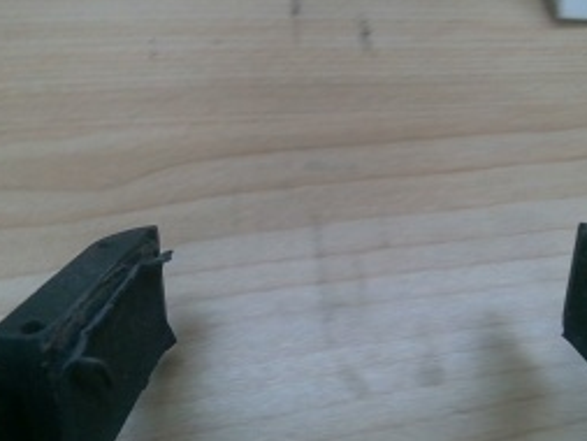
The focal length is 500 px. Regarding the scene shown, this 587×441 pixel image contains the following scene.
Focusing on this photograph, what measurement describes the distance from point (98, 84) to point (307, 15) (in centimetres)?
6.8

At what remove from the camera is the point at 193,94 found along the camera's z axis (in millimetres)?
144

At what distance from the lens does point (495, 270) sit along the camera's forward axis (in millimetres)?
121

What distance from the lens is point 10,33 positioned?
0.501 ft

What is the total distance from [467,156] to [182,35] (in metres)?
0.093

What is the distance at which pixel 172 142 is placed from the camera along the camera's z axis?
0.444ft

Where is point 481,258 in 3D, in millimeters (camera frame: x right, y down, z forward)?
(47, 9, 122)

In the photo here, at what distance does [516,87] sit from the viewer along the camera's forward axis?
0.150 m

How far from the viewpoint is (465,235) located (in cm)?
12.5

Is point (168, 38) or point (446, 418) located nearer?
point (446, 418)

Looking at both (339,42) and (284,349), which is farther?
(339,42)

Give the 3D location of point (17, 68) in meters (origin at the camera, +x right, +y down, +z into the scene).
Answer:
(-0.079, -0.044, 0.146)

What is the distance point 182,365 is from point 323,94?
0.276 ft

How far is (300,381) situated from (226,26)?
11.0 cm

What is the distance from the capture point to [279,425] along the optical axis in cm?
10.3

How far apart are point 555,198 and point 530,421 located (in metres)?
0.059

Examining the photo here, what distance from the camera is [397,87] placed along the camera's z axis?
14.8cm

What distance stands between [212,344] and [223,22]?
4.01 inches

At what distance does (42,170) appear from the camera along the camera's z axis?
130 millimetres

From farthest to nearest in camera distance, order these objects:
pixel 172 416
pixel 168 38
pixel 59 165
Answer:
pixel 168 38 → pixel 59 165 → pixel 172 416

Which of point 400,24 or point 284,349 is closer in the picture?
point 284,349

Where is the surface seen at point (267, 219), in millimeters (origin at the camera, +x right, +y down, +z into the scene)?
(-6, 0, 125)

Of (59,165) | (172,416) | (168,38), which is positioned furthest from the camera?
(168,38)
